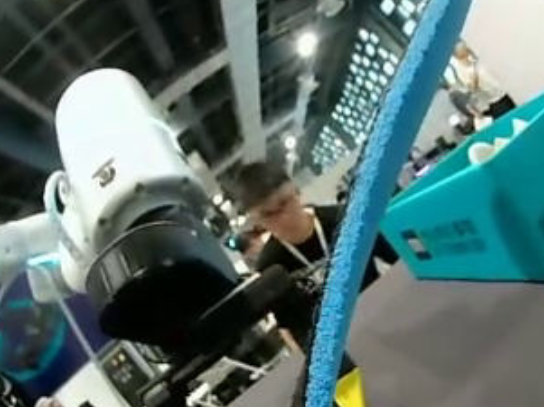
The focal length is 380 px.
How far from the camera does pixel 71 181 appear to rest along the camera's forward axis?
0.907 feet

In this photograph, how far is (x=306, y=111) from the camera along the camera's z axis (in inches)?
322.49

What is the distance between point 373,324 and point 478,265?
24.2 cm

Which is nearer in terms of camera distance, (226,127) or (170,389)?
(170,389)

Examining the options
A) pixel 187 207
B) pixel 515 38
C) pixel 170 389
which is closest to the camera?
pixel 170 389

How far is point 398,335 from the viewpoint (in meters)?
0.48

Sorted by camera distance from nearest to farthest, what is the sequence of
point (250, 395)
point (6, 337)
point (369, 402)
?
point (369, 402) < point (250, 395) < point (6, 337)

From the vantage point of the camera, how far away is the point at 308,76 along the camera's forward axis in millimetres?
8080

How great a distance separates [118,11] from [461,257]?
18.697 ft

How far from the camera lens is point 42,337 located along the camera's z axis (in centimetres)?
158.1

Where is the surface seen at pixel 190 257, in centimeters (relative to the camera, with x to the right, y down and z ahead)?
(-4.1, 2.6, 18.6)

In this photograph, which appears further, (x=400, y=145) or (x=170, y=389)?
(x=170, y=389)

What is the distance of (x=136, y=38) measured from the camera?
5.26 metres

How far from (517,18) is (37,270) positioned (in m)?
6.03

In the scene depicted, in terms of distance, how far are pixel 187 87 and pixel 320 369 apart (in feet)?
23.14

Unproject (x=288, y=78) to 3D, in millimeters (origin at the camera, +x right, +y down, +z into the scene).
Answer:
(286, -2695, 7878)

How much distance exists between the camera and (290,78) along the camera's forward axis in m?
7.90

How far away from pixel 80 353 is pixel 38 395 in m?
0.32

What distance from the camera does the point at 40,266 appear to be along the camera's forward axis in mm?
548

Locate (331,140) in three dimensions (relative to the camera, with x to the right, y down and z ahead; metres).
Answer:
(1.224, -1.363, 7.949)

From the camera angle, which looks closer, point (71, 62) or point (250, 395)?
point (250, 395)

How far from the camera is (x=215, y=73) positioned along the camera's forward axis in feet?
22.00

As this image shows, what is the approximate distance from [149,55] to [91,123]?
6.17 meters
